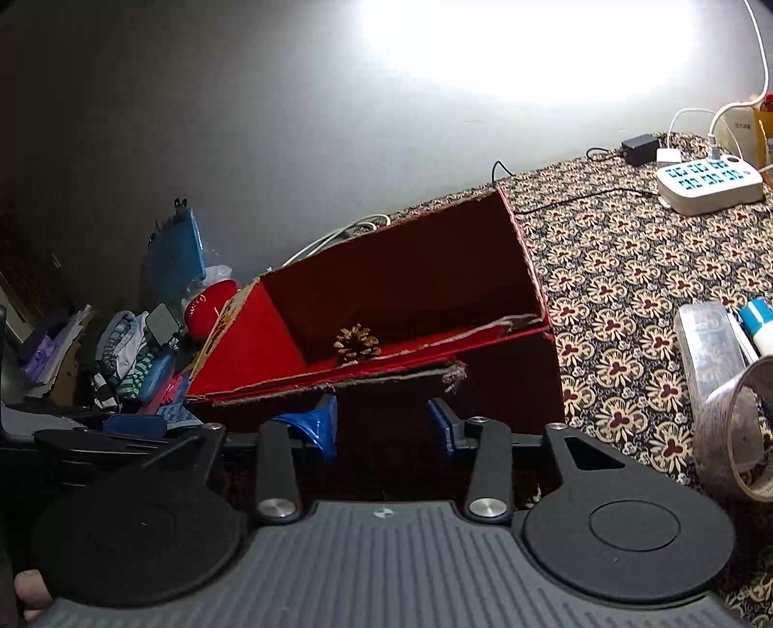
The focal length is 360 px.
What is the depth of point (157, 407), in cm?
60.0
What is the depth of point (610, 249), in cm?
35.0
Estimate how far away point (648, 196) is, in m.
0.381
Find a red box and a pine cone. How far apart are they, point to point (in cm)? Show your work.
Red box: pixel (444, 284), depth ~ 36.8 cm
Pine cone: pixel (355, 345), depth ~ 38.4 cm
Difference in the image plane ~ 11.2 cm
Depth difference = 38.4 - 36.8 = 1.6 cm
Total distance = sqrt(difference in the image plane**2 + depth difference**2) = sqrt(11.2**2 + 1.6**2) = 11.3 cm
